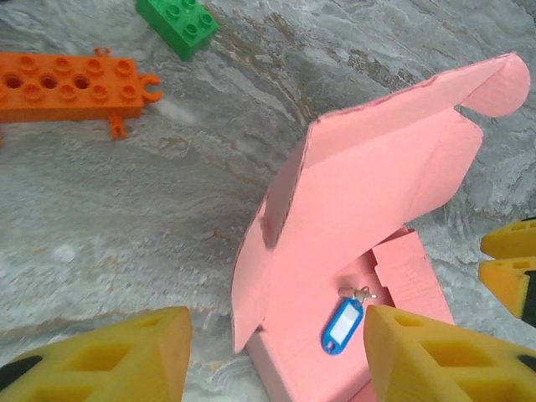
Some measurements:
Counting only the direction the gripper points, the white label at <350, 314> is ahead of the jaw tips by 5.2 inches.
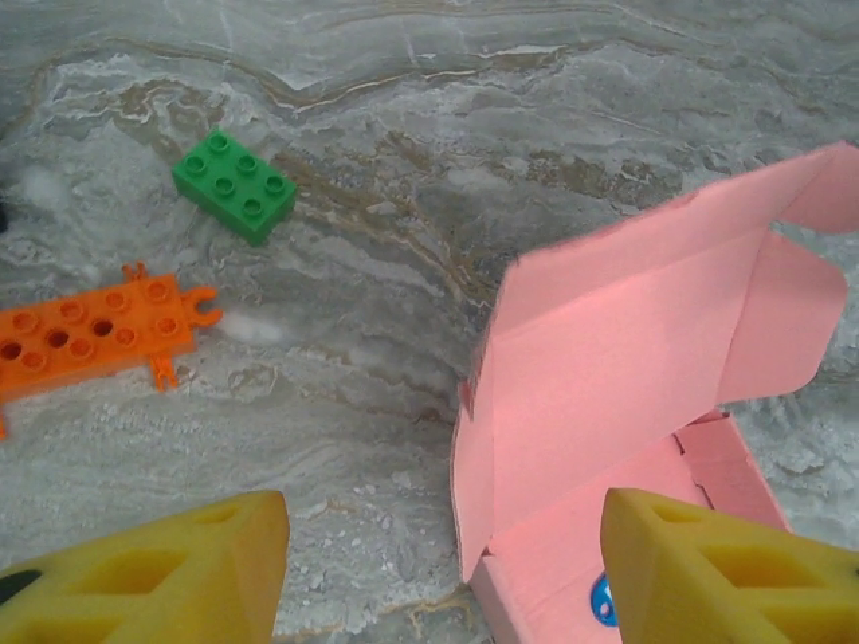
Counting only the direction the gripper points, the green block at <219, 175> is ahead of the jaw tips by 7.1 inches.
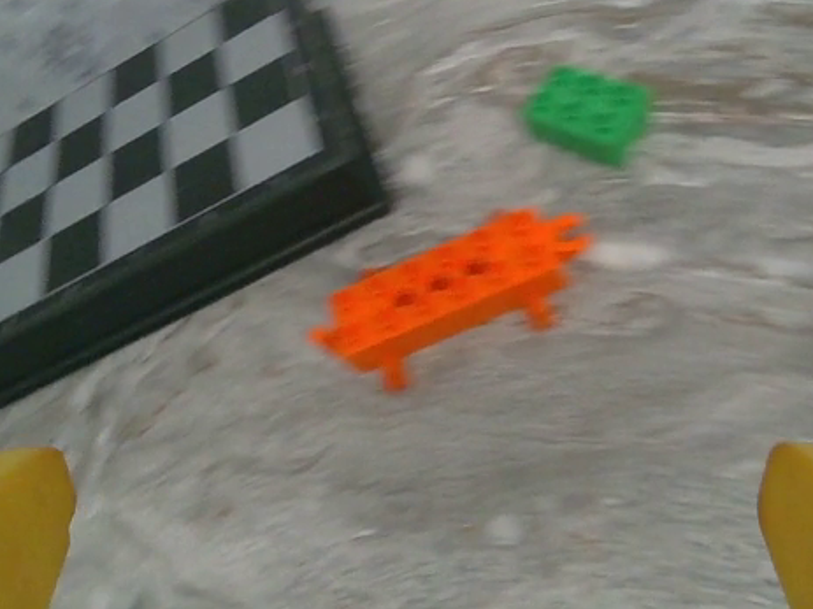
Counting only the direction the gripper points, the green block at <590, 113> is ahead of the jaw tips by 8.6 inches.
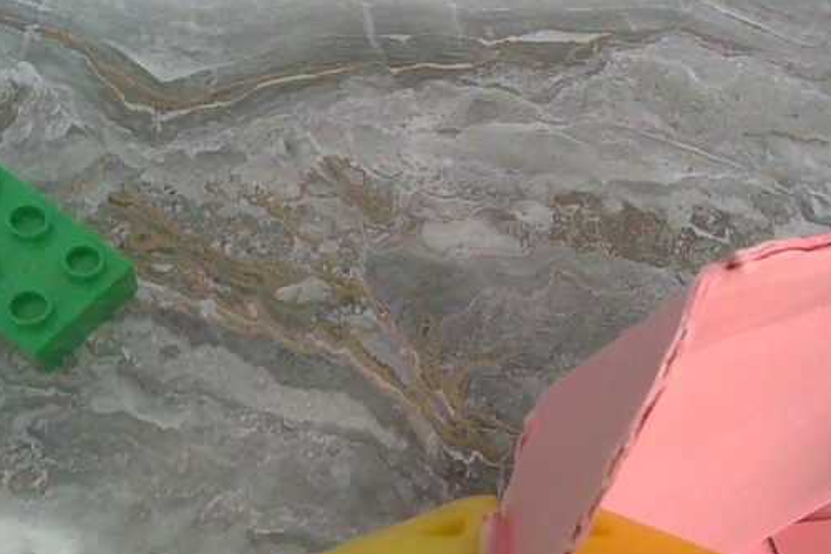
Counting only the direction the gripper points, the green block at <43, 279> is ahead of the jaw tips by 3.0 inches.
